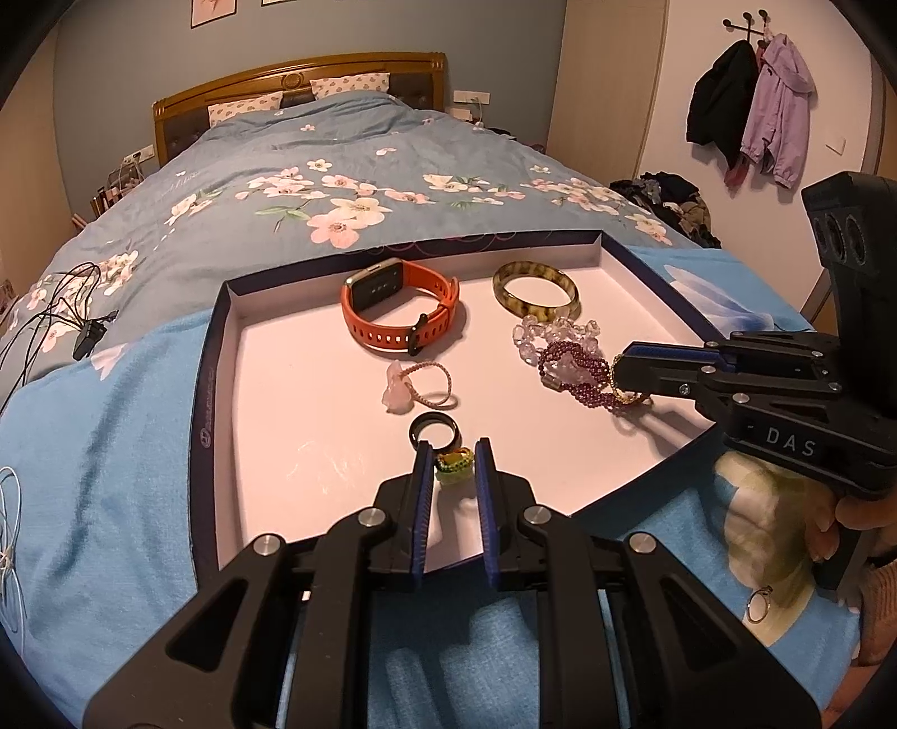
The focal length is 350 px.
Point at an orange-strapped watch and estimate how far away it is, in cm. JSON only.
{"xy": [369, 287], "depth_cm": 20.1}
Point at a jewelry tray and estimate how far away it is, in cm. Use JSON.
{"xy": [294, 436], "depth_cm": 14.7}
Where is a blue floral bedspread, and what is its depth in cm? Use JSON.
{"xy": [347, 170], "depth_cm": 67.3}
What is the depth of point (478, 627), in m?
0.098
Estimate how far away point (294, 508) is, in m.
0.124
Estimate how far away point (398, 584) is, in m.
0.067
